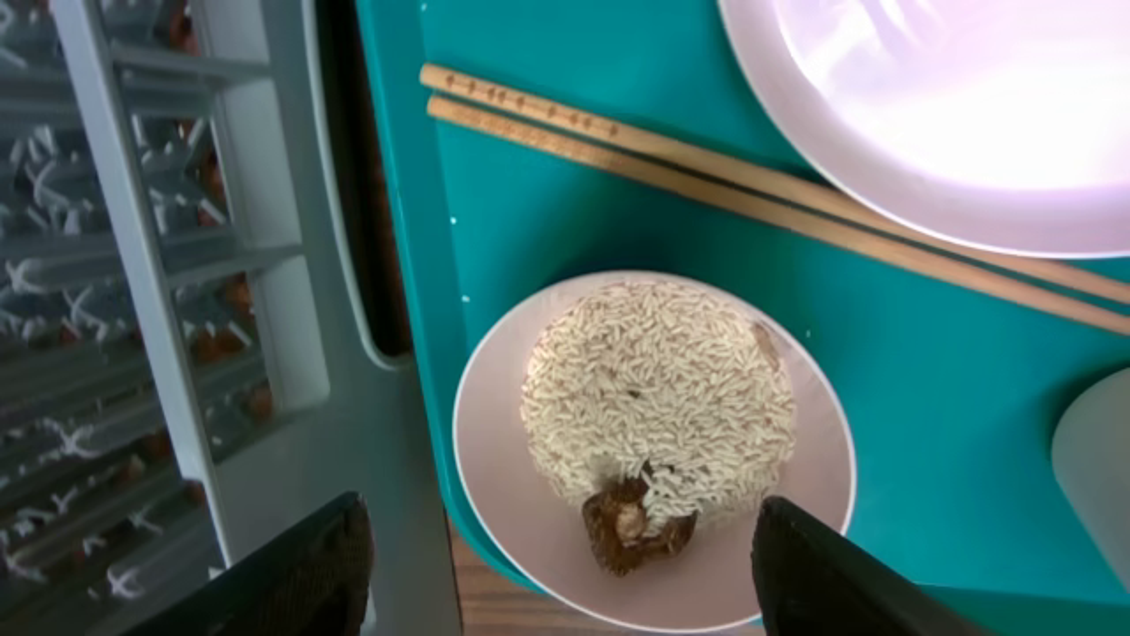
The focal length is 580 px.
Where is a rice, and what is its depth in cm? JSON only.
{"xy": [657, 387], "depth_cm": 19.6}
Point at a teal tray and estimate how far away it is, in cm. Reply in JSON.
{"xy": [959, 370], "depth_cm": 18.0}
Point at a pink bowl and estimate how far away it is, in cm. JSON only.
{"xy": [689, 594], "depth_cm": 18.6}
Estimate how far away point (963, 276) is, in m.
0.169
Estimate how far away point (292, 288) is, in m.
0.179
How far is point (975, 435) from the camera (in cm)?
18.4
